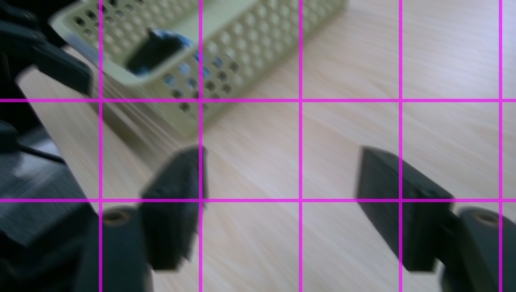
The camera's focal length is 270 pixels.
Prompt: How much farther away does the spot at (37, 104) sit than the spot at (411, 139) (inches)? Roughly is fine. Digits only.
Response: 5

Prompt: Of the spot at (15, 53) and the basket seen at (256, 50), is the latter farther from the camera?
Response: Yes.

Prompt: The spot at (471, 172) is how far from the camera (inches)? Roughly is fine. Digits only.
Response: 7

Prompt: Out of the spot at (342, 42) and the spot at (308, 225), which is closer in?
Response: spot at (308, 225)

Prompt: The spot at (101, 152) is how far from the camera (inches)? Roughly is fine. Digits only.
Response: 11

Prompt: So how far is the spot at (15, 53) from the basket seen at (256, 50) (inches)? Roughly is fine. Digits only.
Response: 7

